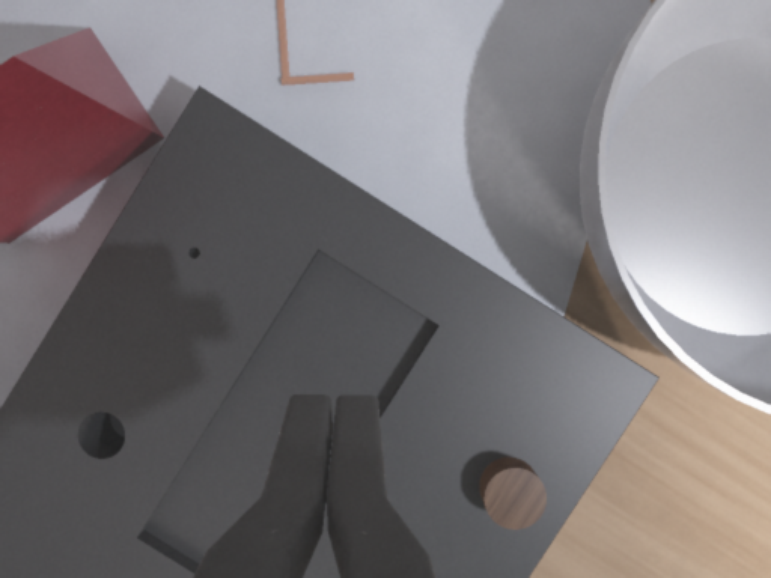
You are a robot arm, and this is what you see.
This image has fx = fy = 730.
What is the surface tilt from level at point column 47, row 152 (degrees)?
90°
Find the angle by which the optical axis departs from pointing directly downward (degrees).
2°
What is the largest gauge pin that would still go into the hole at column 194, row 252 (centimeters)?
0.4 centimeters
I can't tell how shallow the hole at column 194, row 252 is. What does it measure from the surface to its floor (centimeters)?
0.5 centimeters
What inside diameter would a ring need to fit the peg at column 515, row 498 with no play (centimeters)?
2.2 centimeters
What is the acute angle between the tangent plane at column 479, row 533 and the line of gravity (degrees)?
90°
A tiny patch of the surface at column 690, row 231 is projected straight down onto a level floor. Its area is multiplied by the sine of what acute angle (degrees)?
90°
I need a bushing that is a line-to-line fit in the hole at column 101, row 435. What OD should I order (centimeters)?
1.8 centimeters
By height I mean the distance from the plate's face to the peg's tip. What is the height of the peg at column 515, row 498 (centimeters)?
1.5 centimeters
